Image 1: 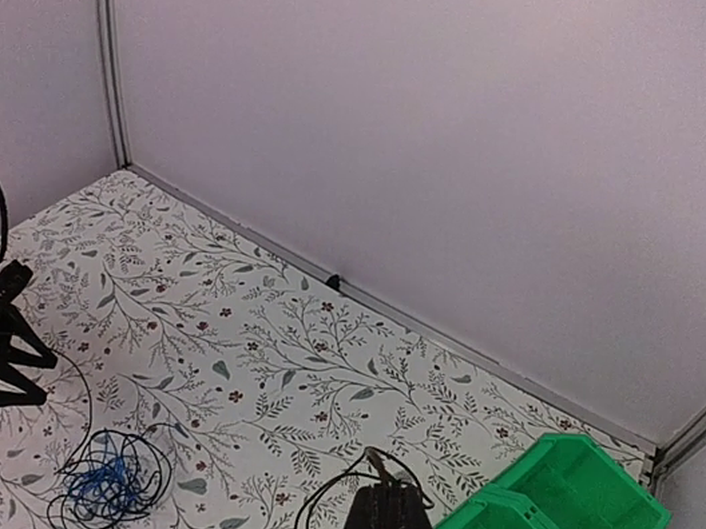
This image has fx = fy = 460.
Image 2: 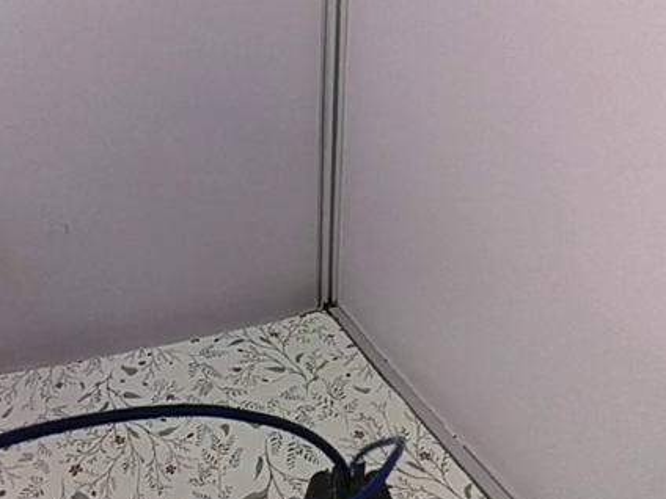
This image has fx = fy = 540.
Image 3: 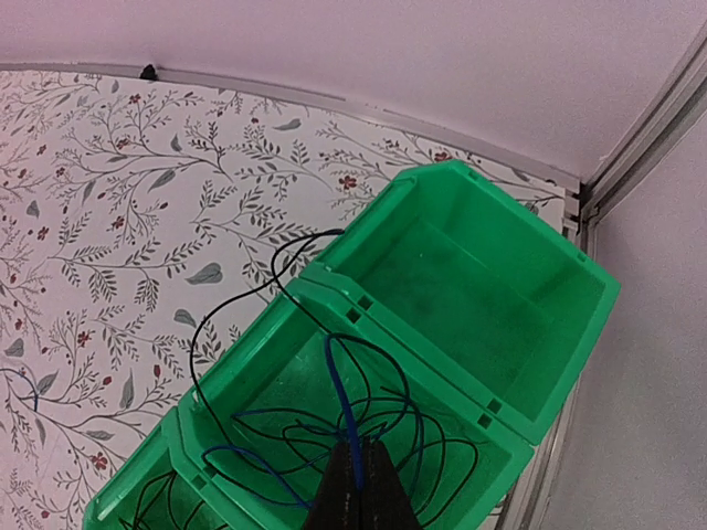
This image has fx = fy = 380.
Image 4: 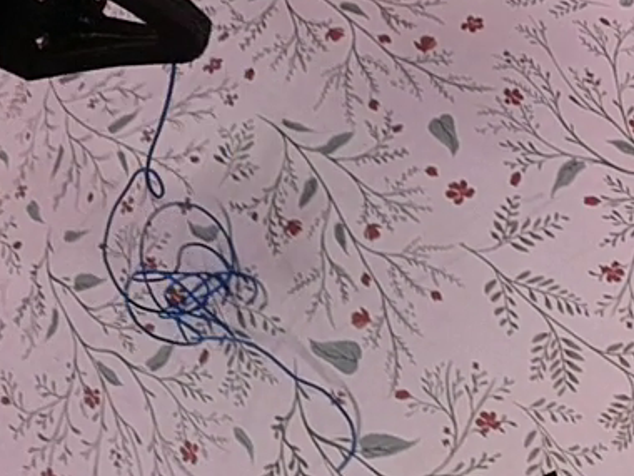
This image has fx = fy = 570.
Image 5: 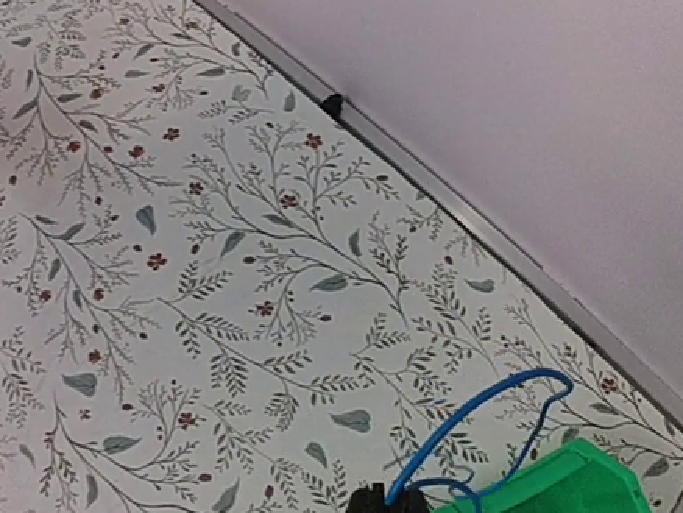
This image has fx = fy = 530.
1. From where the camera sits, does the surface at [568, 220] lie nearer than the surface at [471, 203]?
Yep
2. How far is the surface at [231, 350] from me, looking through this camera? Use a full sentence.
The camera is separated from the surface at [231, 350] by 42.4 cm.
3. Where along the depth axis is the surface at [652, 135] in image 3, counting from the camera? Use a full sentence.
From the lens, the surface at [652, 135] in image 3 is about 23.7 cm away.
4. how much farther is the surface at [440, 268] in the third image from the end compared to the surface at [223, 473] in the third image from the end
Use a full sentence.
The depth offset of the surface at [440, 268] in the third image from the end relative to the surface at [223, 473] in the third image from the end is 12.9 cm.
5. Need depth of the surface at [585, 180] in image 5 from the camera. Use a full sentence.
The camera is separated from the surface at [585, 180] in image 5 by 38.6 cm.
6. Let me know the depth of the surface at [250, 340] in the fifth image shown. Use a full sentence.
The photo places the surface at [250, 340] in the fifth image shown at a depth of 42.8 cm.
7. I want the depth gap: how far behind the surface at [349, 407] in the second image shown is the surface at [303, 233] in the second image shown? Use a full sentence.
The front-to-back separation from the surface at [349, 407] in the second image shown back to the surface at [303, 233] in the second image shown is 20.8 cm.
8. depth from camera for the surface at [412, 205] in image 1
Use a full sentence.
The photo places the surface at [412, 205] in image 1 at a depth of 56.9 cm.
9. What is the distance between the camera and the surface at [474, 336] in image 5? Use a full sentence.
The surface at [474, 336] in image 5 sits 44.4 cm from the camera.
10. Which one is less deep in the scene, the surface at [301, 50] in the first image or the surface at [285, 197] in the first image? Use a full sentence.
In the depth comparison of the surface at [301, 50] in the first image and the surface at [285, 197] in the first image, the closer one is the surface at [301, 50] in the first image.
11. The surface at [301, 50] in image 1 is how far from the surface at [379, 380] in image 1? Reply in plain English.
Straight-line distance, the surface at [379, 380] in image 1 to the surface at [301, 50] in image 1: 43.6 cm.
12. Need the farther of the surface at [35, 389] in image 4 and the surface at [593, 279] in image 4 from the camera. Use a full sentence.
In terms of distance to the camera, between the surface at [35, 389] in image 4 and the surface at [593, 279] in image 4 the larger belongs to the surface at [35, 389] in image 4.
